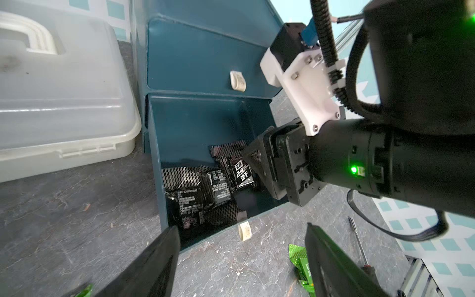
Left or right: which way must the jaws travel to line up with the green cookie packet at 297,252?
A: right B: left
A
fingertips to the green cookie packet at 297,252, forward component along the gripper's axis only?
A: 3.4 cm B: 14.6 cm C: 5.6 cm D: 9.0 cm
B
